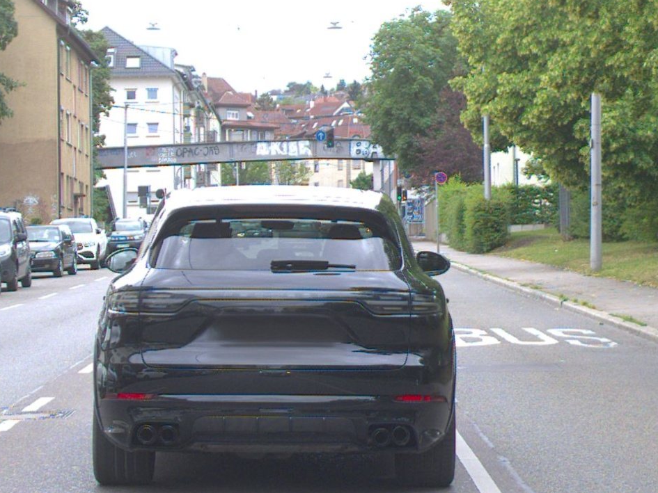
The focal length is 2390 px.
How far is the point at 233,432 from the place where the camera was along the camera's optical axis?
11.9m

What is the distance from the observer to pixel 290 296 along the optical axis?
11.9 meters

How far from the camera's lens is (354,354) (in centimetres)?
1192

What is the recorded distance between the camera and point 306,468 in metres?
12.4

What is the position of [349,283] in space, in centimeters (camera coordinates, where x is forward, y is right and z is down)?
(1194, 10, 18)

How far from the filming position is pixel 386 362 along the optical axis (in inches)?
463

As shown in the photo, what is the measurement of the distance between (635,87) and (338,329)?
35488mm

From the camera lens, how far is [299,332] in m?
11.9

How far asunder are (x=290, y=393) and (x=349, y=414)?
312mm

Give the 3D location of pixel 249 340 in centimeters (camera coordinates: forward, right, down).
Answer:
(1192, -39, 47)

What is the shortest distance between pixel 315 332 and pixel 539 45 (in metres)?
47.5

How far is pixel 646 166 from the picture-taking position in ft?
179

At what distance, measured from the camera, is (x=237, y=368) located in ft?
39.1

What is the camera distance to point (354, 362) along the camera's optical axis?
11.8 m

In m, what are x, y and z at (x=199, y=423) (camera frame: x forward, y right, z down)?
(11.91, -0.65, 0.88)

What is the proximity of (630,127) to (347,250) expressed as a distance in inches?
1678
